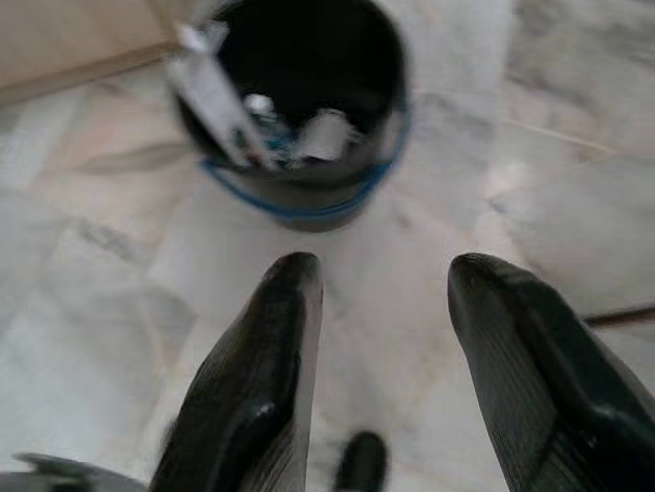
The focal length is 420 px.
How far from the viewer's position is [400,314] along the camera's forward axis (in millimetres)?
684

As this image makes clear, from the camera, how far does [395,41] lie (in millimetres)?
493

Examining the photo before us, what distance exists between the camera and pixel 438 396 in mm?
643

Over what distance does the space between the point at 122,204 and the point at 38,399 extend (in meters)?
0.36

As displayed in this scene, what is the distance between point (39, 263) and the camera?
30.81 inches

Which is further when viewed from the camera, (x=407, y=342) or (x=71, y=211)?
(x=71, y=211)

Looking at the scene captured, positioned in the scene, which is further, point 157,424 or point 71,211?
point 71,211

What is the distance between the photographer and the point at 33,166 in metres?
0.85

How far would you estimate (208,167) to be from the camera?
0.48 m

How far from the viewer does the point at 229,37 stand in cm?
54.1

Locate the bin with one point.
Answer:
(296,102)

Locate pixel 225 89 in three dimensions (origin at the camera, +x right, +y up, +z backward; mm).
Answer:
(-127, 193, -512)

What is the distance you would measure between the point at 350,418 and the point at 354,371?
7.1 cm

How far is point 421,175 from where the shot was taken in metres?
0.74

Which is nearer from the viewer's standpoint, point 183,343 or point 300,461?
point 300,461

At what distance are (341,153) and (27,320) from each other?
0.64 meters

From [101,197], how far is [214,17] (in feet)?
1.52

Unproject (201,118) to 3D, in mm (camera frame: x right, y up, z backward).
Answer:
(-150, 151, -492)
